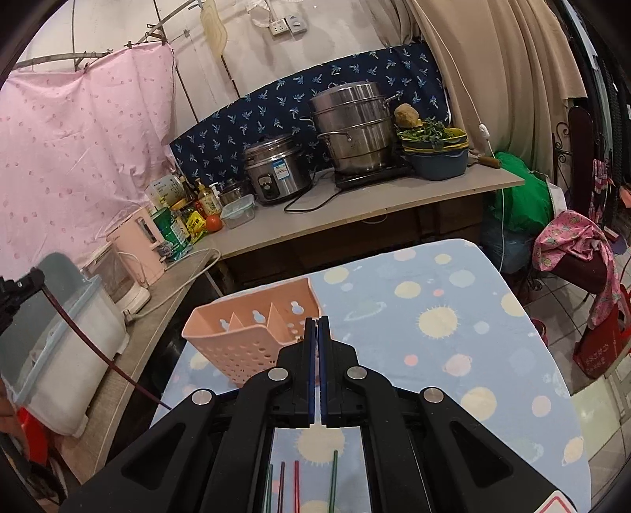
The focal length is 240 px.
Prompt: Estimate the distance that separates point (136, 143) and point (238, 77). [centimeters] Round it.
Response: 62

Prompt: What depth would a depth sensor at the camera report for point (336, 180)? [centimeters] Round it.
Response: 85

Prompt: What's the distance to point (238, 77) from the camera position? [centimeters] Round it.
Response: 96

